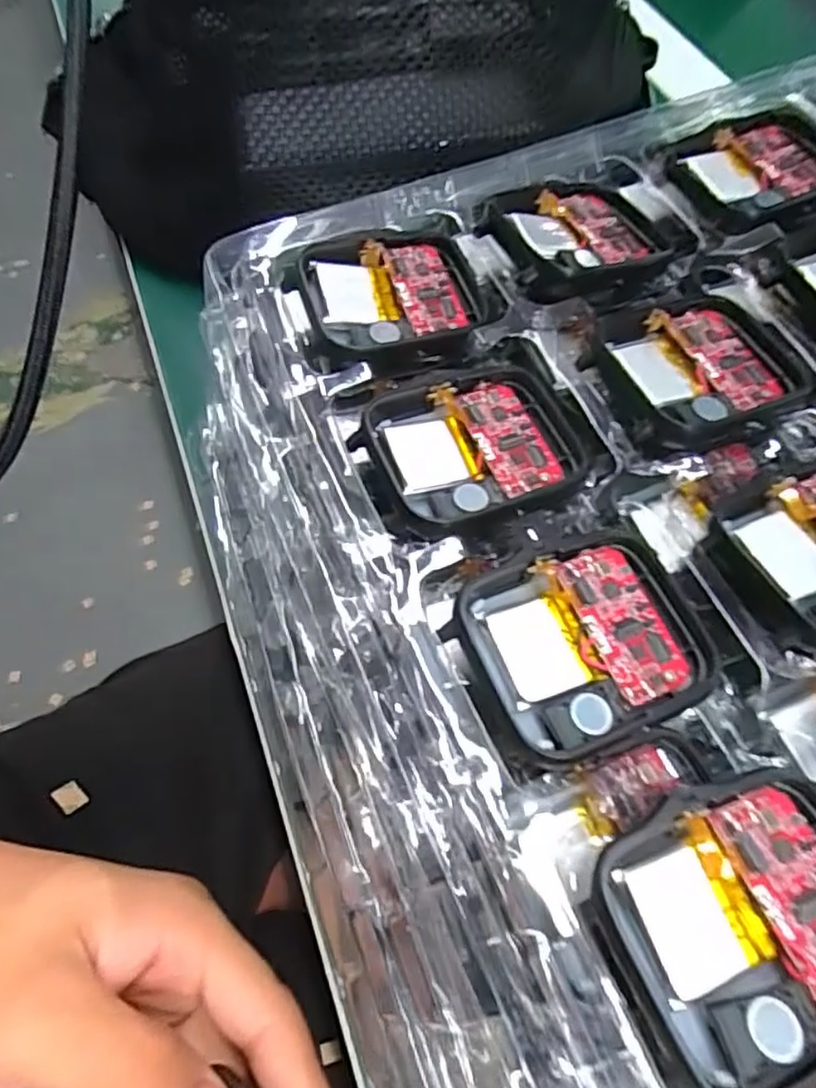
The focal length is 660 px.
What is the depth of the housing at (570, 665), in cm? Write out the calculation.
Edges: (481, 692), (681, 595)
Physical span ≈ 4.2 cm
Span in the image = √((681 − 481)² + (692 − 595)²) = 222 px
Depth = focal length × physical span ÷ span in the image = 660 × 4.2 ÷ 222 = 12.5 cm
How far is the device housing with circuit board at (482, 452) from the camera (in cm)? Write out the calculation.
Edges: (373, 498), (571, 424)
Physical span ≈ 4.6 cm
Span in the image = √((571 − 373)² + (498 − 424)²) = 211 px
Depth = focal length × physical span ÷ span in the image = 660 × 4.6 ÷ 211 = 14.4 cm
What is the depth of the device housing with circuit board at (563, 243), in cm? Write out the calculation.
Edges: (481, 234), (658, 234)
Physical span ≈ 4.6 cm
Span in the image = 658 − 481 = 177 px
Depth = focal length × physical span ÷ span in the image = 660 × 4.6 ÷ 177 = 17.2 cm
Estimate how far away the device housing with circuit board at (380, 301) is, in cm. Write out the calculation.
Edges: (302, 301), (483, 301)
Physical span ≈ 4.5 cm
Span in the image = 483 − 302 = 181 px
Depth = focal length × physical span ÷ span in the image = 660 × 4.5 ÷ 181 = 16.4 cm
